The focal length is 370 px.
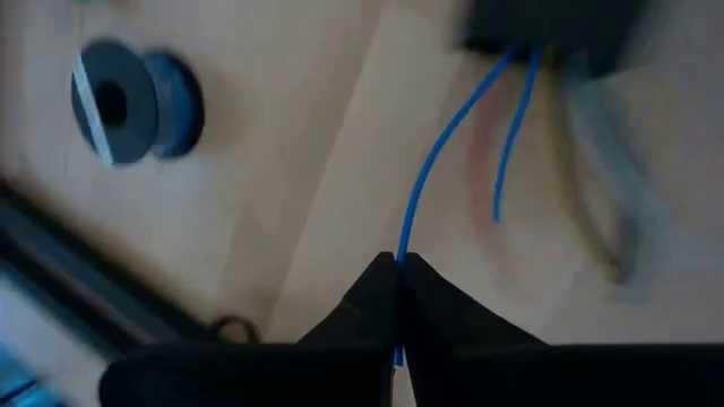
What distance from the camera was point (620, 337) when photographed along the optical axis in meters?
0.15

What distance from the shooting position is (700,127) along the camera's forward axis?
13.3 centimetres

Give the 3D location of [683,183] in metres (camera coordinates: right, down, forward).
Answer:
(0.122, -0.009, 0.138)

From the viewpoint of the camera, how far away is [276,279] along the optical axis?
218 mm

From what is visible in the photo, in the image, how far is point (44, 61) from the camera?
25.6 centimetres

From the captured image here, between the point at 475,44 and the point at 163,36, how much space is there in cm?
18.0

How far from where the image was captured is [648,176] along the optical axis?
14.2 centimetres

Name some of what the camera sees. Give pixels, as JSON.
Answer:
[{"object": "cables", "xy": [432, 156]}, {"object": "single blue wire", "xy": [404, 231]}]

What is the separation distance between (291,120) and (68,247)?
0.21 m

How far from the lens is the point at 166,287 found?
255 mm

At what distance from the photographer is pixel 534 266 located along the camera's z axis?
0.16 meters

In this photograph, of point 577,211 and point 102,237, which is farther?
point 102,237

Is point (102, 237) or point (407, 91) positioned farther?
point (102, 237)

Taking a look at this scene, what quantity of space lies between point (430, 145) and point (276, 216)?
3.79 inches

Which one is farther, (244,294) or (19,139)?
(19,139)

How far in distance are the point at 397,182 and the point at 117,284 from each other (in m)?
0.21

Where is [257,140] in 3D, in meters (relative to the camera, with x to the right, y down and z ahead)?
(-0.060, -0.037, 0.205)

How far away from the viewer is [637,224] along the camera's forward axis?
5.76 inches
